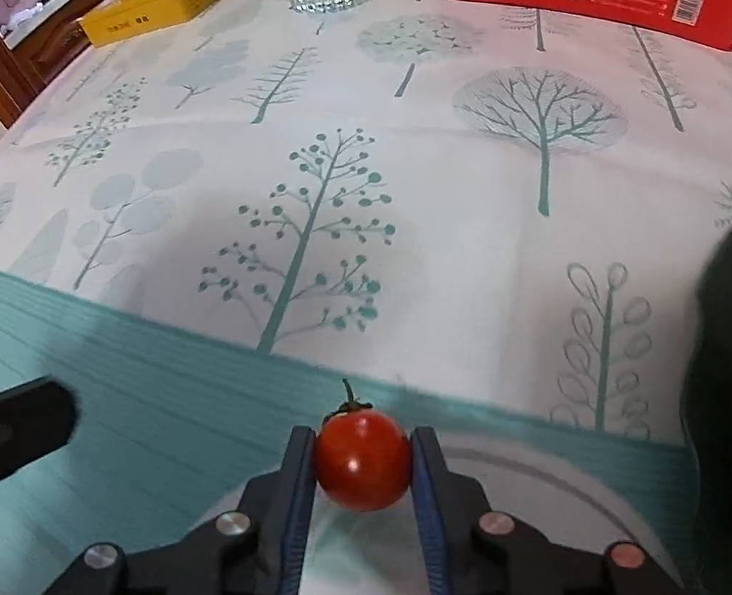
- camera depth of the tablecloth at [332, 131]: 22.6 cm
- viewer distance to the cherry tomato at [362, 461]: 10.4 cm
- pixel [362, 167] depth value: 20.8 cm
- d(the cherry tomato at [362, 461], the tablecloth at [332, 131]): 17.9 cm
